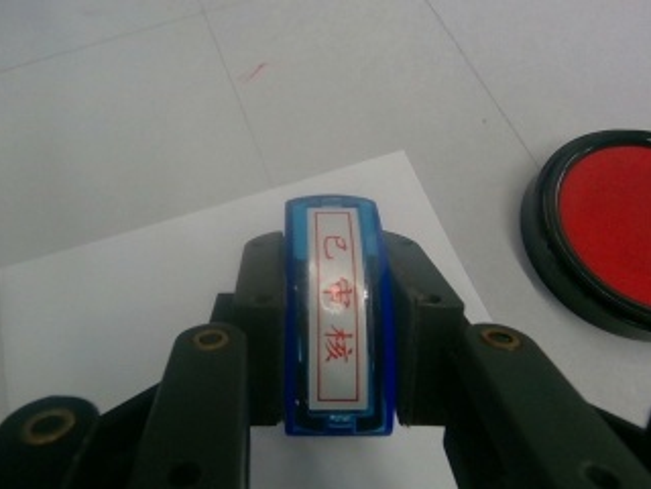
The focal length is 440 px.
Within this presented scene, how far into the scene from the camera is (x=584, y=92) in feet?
0.584

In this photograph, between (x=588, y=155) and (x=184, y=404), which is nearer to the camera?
(x=184, y=404)

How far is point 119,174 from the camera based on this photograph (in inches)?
6.18

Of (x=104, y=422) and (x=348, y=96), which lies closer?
(x=104, y=422)

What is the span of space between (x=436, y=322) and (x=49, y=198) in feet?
0.473

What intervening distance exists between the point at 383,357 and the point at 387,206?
0.083m

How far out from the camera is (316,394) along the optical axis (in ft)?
0.255

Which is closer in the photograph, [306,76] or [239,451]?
[239,451]

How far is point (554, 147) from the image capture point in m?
0.168

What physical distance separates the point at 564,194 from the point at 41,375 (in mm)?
173

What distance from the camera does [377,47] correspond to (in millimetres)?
183

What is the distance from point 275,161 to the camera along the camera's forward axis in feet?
0.529

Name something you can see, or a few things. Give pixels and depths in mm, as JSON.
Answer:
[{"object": "white paper sheet", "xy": [141, 294], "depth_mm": 140}]

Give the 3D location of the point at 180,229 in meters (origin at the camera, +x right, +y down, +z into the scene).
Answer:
(-0.050, -0.005, 0.149)

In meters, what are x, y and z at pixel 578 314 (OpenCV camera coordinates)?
(0.078, 0.022, 0.143)

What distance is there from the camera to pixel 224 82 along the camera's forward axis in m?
0.174

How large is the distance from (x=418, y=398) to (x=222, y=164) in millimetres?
113

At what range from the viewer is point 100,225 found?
149 millimetres
